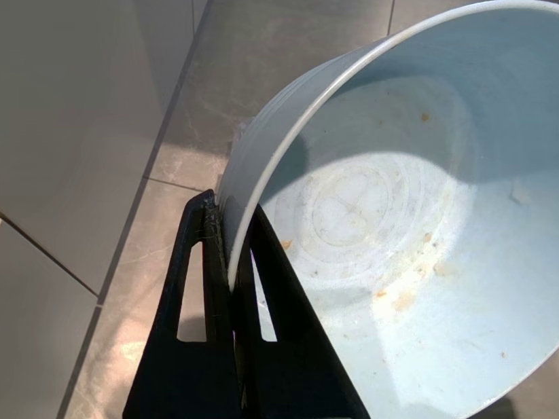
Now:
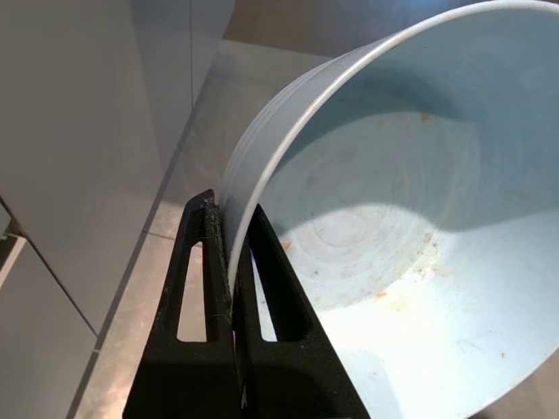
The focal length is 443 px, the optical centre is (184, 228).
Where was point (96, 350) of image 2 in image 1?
[99, 305]
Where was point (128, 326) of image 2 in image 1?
[131, 279]
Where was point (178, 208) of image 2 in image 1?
[180, 151]
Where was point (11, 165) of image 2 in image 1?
out of view
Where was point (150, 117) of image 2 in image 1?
[144, 53]
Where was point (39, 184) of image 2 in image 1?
[11, 149]
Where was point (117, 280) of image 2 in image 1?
[116, 235]
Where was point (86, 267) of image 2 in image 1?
[79, 230]
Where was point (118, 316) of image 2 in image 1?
[120, 269]
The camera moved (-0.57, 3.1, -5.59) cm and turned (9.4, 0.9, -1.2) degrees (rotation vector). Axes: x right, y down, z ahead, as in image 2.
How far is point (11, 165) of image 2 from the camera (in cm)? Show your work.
In image 1: out of view, so can't triangulate
Depth: about 33.5 cm
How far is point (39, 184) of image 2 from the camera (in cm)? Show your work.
In image 1: (11, 149)
Lens distortion: small
Corrected for the turn = (11, 149) rotated by (-9.4, -0.9, 1.2) degrees = (7, 219)
Disparity in y = 219 - 184 = 35 px
Pixels from centre = 219 - 228 = -9 px
Depth = (focal length * move down - pixels from centre * move ahead) / disparity = (443 * 3.1 - (-9) * (-5.59)) / 35 = (1373.3 - 50.31) / 35 = 1322.99 / 35 = 37.8 cm
